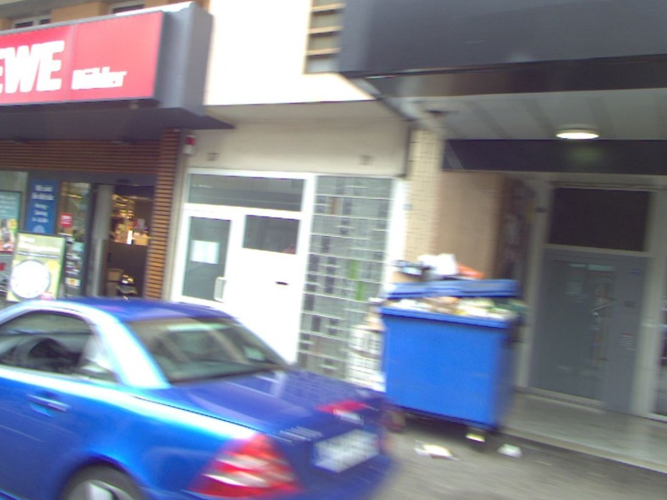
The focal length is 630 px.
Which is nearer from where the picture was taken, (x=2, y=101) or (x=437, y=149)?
(x=437, y=149)

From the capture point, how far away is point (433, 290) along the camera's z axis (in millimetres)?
6015

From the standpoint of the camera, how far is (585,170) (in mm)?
6278

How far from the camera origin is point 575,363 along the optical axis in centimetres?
901

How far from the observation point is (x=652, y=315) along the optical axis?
28.3ft

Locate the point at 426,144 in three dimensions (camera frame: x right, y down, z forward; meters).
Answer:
(1.02, -1.13, 7.15)

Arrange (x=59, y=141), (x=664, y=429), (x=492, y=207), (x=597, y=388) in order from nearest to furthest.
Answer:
(x=492, y=207), (x=664, y=429), (x=597, y=388), (x=59, y=141)

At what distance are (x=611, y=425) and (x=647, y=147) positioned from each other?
3576 mm

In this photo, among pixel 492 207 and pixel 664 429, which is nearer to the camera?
pixel 492 207

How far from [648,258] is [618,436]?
2.66m

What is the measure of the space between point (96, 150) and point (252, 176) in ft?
13.2

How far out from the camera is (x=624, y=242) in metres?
8.84

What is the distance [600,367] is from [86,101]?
7.90 metres

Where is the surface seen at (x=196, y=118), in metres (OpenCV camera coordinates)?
(-1.89, -1.73, 8.54)

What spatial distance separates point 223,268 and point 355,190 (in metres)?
3.18

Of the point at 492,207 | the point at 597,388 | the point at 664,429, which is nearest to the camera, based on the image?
the point at 492,207

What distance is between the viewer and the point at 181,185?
9247 millimetres

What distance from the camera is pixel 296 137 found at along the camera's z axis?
8491 millimetres

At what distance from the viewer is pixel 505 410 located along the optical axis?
20.1 feet

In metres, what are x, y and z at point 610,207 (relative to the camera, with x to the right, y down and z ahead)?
(3.80, -0.56, 8.96)

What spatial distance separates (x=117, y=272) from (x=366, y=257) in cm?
637

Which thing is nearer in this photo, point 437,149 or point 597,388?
point 437,149

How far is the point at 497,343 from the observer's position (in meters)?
5.62
